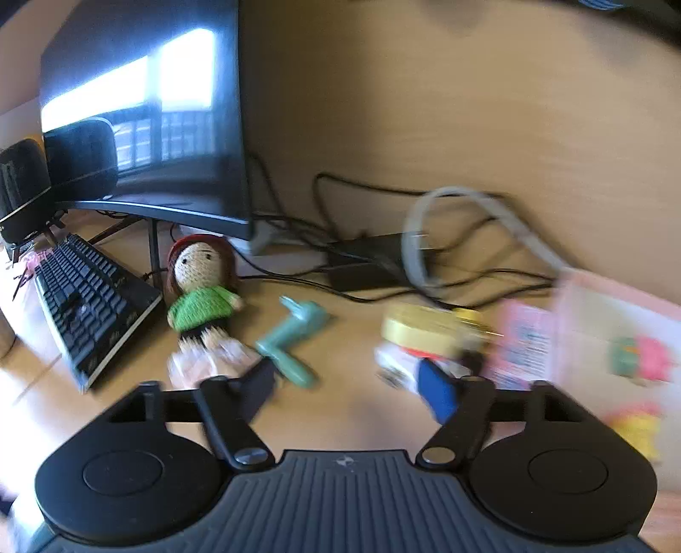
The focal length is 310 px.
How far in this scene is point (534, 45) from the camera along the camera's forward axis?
0.594ft

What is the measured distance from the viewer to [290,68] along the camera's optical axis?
0.309m

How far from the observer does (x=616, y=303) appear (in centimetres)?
21.5

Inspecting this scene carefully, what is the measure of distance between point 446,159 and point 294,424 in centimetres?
27.5

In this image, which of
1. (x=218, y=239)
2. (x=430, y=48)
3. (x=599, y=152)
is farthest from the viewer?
(x=218, y=239)

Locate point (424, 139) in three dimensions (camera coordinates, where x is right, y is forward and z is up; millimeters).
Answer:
(78, 290, 150)

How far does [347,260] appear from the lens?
326 millimetres

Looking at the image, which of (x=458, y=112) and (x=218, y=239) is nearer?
(x=458, y=112)

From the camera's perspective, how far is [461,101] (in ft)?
0.817

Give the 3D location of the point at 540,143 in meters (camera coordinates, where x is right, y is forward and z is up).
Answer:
(0.176, 0.232, 0.133)

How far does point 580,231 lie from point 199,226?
0.382 metres

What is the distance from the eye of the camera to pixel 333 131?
334 millimetres

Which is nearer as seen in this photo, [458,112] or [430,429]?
[430,429]

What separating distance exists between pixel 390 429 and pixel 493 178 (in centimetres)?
24.3

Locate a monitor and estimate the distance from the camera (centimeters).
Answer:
(144, 119), 28.7 centimeters

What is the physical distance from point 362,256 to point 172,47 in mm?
301

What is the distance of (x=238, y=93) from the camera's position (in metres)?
0.210

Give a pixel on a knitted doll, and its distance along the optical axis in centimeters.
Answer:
(199, 297), 29.3 centimeters

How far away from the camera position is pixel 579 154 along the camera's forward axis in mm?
216
